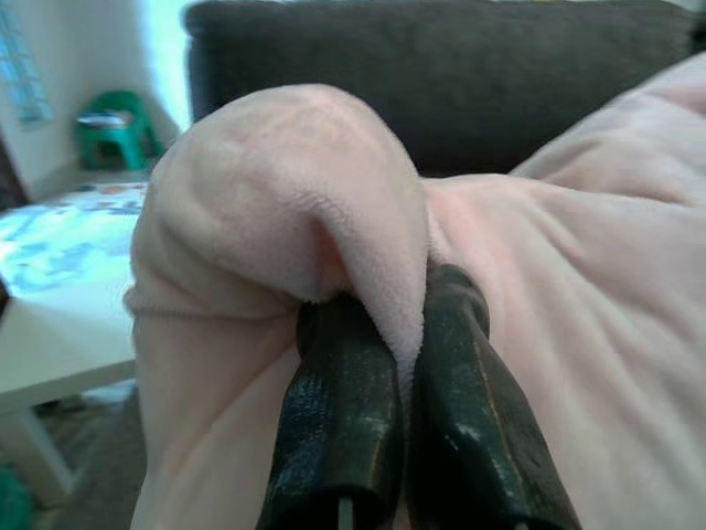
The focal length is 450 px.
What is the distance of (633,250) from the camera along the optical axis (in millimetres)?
118

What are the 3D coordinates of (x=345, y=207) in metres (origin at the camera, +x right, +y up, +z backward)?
(-0.002, 0.008, -0.066)

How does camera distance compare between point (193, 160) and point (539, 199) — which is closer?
point (193, 160)

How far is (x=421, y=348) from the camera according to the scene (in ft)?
0.208

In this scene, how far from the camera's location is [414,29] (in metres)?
0.533

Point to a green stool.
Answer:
(105,126)

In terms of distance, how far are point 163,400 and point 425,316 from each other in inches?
3.10

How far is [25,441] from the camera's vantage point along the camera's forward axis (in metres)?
0.842

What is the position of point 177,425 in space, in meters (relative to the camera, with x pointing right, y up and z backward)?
(-0.045, -0.041, -0.110)

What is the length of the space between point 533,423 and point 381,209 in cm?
3.7

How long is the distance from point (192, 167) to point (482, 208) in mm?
75

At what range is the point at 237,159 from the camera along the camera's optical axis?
0.074 m

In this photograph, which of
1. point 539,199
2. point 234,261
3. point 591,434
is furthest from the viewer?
point 539,199

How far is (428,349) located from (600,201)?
0.097 metres

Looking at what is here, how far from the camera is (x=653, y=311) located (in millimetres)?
108

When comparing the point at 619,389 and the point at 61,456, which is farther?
the point at 61,456

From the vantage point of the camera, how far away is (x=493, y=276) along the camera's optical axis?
10.7cm

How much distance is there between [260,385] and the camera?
108mm
